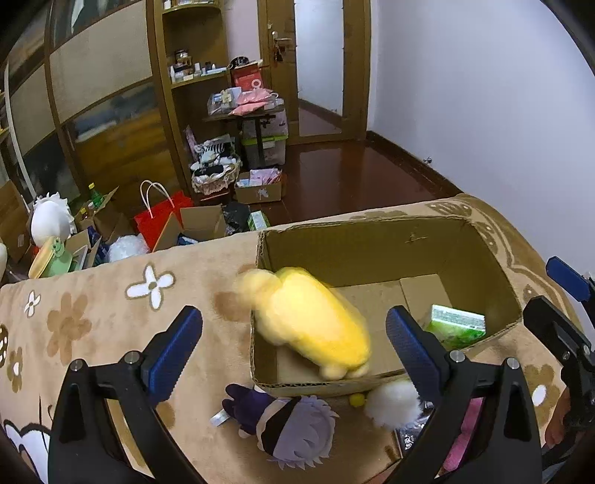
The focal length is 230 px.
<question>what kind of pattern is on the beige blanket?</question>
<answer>it has flowers on it, some white and some brown.</answer>
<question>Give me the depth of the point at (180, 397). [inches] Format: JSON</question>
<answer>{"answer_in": 7.7}</answer>
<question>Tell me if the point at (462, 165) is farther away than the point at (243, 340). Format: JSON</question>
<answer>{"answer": true}</answer>
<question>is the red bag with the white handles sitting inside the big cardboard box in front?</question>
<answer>no, it's in the background, away from that box.</answer>
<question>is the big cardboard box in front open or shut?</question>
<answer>open at the top</answer>
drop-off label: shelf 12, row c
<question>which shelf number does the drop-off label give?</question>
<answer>the label says shelf 12.</answer>
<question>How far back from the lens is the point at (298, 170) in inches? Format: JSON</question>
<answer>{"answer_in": 61.1}</answer>
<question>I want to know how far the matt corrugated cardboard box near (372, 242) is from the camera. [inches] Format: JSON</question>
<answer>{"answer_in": 9.5}</answer>
